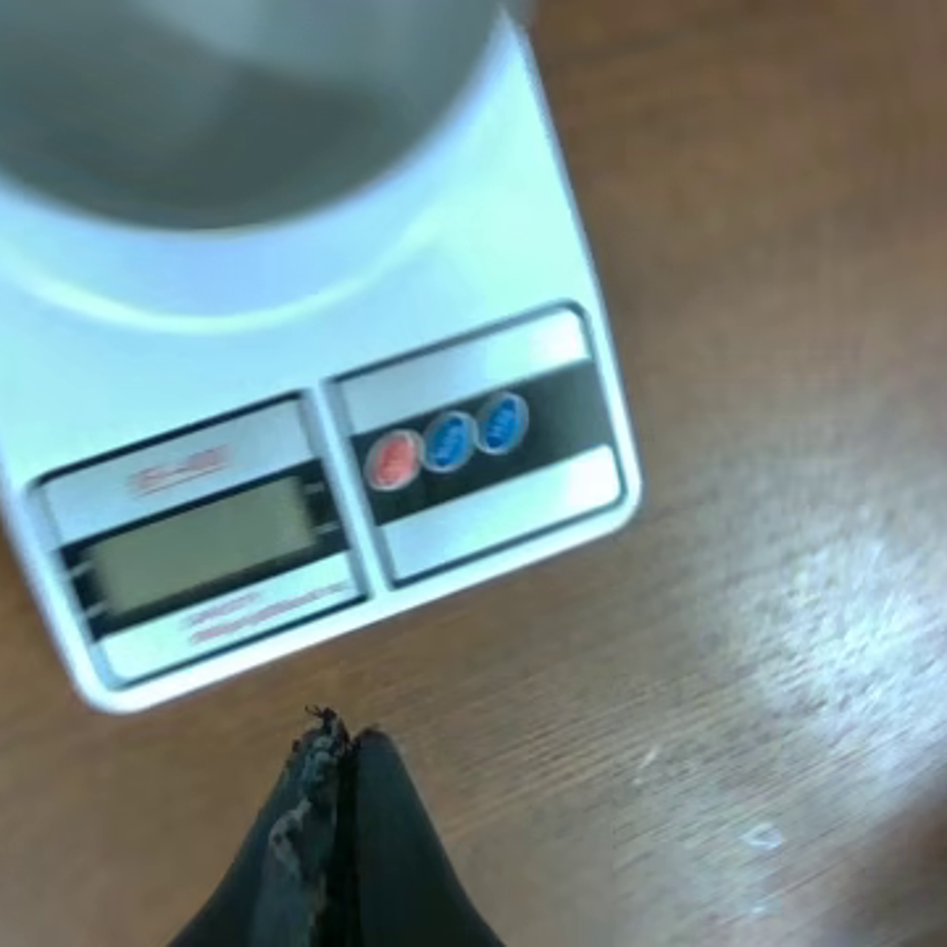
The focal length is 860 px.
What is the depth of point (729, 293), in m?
0.248
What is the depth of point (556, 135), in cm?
23.7
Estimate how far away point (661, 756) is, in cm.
24.9
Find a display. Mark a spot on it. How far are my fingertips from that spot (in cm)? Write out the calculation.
Where the fingertips would meet: pixel (353, 777), depth ≈ 9.5 cm
Display: pixel (240, 530), depth ≈ 20.8 cm
Ahead = object depth - fingertip depth = 20.8 - 9.5 = 11.3 cm
Right of the fingertips ≈ -2.8 cm
Down from the fingertips ≈ -2.0 cm
Straight-line distance = √(ahead² + right² + down²) = √(11.3² + (-2.8)² + (-2.0)²) = 11.8 cm
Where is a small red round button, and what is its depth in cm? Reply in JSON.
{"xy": [393, 459], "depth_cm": 21.3}
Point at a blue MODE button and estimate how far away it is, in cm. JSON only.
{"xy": [503, 419], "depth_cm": 21.7}
